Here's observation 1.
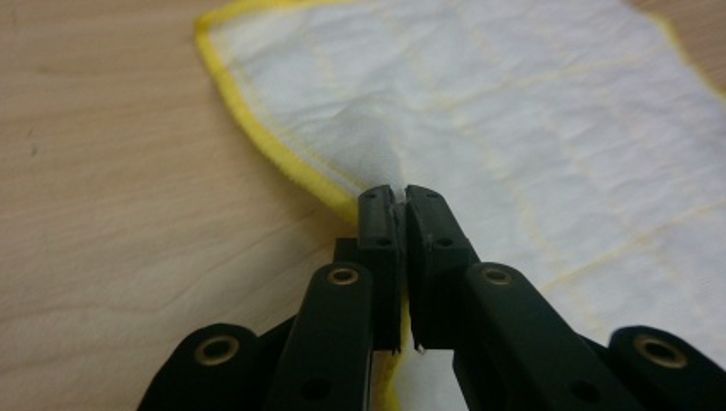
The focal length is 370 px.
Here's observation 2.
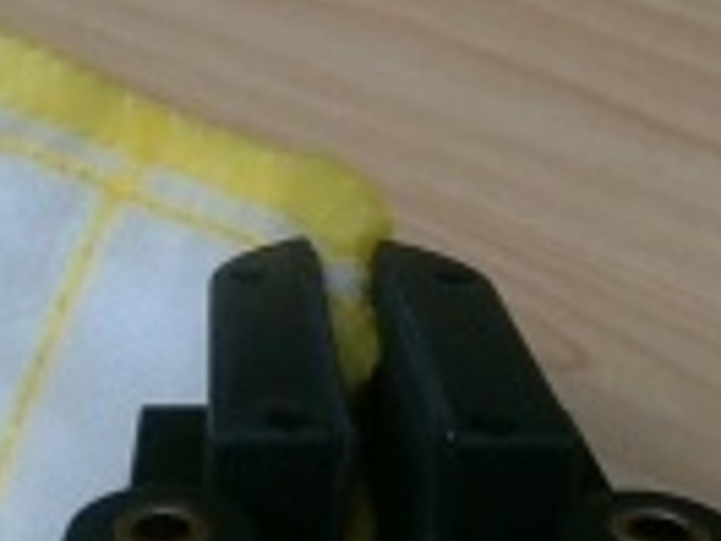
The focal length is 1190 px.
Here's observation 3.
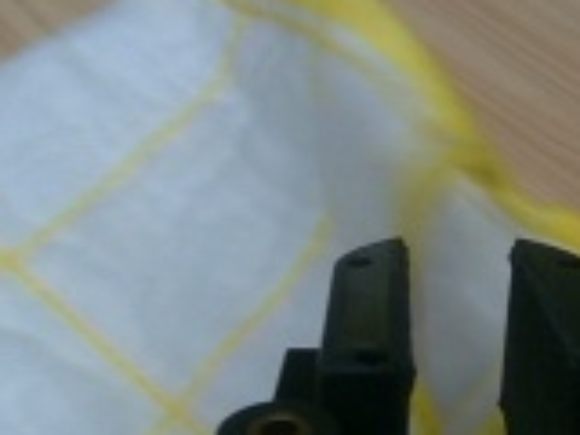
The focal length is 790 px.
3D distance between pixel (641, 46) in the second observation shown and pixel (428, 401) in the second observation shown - 15.4 cm
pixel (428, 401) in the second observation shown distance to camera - 8.0 cm
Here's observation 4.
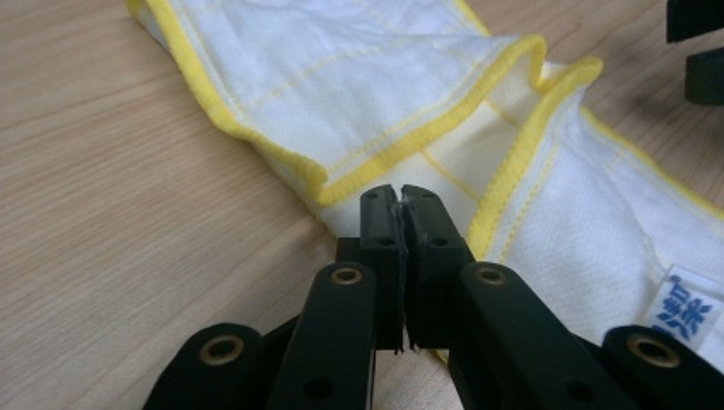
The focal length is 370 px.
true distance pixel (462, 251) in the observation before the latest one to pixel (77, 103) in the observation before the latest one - 9.0 cm
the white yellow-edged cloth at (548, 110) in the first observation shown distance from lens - 18.3 cm
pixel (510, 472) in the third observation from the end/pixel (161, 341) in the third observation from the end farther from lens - Pixel (161, 341) in the third observation from the end
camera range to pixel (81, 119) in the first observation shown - 13.6 cm
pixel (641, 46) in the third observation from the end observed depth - 21.9 cm
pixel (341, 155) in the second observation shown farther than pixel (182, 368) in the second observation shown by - 10.4 cm
